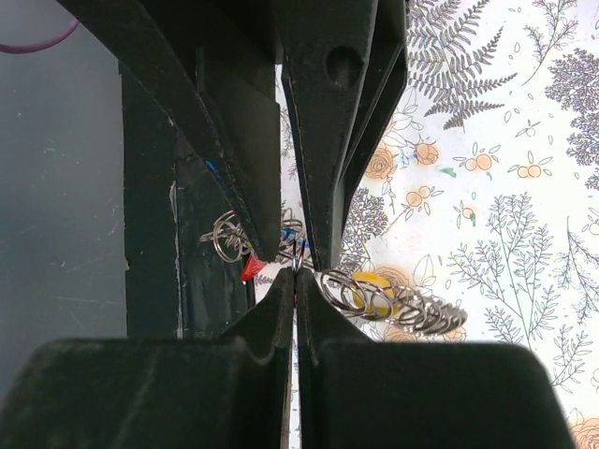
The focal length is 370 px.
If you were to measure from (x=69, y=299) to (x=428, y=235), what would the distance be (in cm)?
33.6

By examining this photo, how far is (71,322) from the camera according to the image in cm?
34.8

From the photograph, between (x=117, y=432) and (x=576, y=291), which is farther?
(x=576, y=291)

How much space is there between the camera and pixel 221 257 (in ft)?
1.057

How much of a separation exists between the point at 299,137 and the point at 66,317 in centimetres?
35.4

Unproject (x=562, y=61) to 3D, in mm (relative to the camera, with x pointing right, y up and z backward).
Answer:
(206, 131, -286)

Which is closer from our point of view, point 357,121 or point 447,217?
point 357,121

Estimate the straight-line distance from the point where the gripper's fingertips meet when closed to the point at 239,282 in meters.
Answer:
0.178

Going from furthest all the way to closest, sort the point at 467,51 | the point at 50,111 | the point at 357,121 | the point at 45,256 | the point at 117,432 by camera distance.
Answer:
the point at 50,111, the point at 45,256, the point at 467,51, the point at 357,121, the point at 117,432

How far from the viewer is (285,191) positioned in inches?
12.58

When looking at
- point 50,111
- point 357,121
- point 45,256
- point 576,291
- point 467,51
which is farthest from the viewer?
point 50,111

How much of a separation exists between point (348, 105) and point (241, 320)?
5.9 centimetres

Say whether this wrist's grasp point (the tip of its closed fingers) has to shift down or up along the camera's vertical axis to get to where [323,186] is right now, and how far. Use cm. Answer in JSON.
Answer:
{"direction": "up", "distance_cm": 3.2}

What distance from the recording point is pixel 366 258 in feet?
0.971

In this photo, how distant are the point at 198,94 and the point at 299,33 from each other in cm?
3.3

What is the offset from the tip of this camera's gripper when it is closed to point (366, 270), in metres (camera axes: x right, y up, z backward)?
(0.055, -0.015, -0.146)

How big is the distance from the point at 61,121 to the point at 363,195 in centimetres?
33.1

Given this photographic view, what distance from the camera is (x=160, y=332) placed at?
0.325 metres

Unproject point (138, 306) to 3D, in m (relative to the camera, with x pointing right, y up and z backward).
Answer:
(-0.148, -0.071, -0.334)

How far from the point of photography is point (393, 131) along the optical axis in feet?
1.006

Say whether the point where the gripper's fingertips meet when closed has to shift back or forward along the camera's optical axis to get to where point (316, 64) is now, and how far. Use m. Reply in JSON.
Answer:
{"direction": "back", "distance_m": 0.068}

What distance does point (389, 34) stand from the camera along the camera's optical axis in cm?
10.9

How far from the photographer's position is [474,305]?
0.273 metres

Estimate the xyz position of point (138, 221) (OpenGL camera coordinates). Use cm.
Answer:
(-15.3, 0.7, -34.8)

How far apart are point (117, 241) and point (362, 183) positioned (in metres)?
0.236

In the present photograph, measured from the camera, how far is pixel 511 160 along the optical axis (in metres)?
0.283

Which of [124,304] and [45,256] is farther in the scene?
[45,256]
